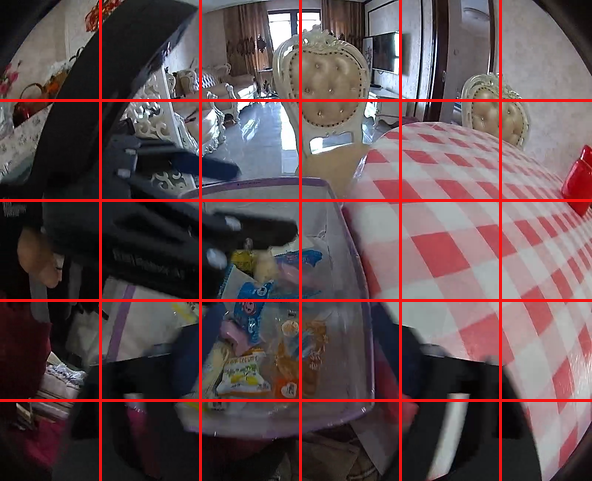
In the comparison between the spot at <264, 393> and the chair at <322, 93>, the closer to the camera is the spot at <264, 393>.
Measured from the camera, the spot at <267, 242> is 11.9 cm away.
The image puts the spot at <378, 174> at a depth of 31.0 cm.
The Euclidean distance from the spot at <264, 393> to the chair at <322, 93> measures 107.1 cm.
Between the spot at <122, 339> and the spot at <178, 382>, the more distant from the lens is the spot at <122, 339>.
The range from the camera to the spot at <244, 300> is 26.5 cm.
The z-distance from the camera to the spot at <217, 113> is 207.0 cm.
